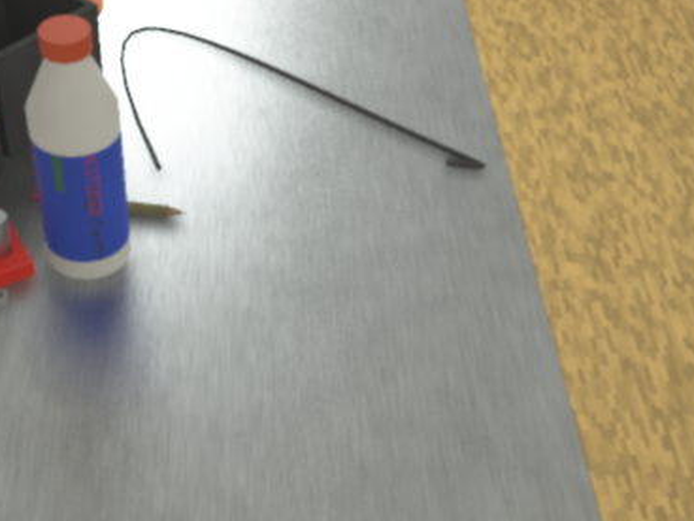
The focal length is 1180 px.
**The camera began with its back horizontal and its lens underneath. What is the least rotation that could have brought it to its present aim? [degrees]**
approximately 47°

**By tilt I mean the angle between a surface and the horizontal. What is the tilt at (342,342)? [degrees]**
approximately 0°

